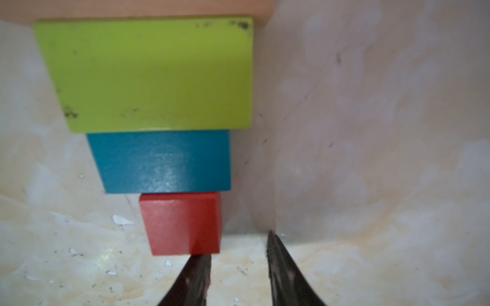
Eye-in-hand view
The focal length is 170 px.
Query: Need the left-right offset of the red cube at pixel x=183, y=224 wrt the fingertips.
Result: left by 0.9 inches
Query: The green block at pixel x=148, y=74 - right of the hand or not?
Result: no
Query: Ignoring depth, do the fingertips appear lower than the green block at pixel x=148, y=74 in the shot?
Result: yes
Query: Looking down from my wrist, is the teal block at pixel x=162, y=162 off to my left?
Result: yes
